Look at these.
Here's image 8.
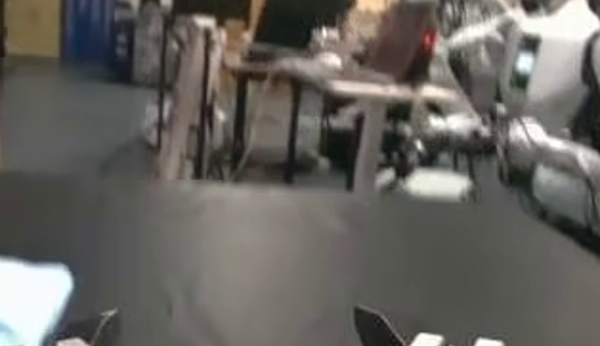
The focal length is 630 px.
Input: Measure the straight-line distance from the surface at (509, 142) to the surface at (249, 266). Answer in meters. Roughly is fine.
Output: 1.2
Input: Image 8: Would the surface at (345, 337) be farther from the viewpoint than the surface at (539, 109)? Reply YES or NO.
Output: NO.
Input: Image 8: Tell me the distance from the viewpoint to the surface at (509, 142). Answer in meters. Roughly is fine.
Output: 1.6
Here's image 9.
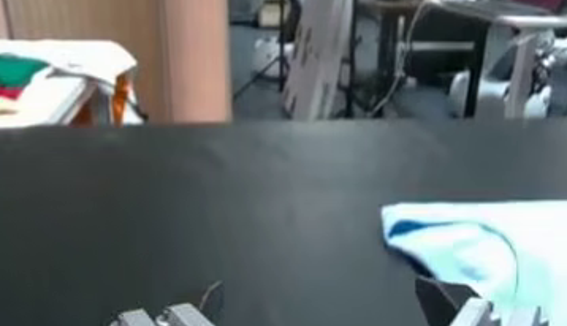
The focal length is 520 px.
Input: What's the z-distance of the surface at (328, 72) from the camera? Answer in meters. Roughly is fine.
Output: 2.6
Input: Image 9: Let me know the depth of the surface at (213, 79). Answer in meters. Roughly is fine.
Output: 1.6
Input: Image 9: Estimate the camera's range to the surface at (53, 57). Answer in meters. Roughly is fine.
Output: 0.9
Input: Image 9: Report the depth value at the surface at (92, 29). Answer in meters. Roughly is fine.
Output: 1.8
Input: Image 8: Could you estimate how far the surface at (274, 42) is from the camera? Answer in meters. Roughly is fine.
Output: 3.3
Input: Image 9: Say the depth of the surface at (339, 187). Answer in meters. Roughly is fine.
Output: 0.5
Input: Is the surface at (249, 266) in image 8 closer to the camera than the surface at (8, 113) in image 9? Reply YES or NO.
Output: YES.
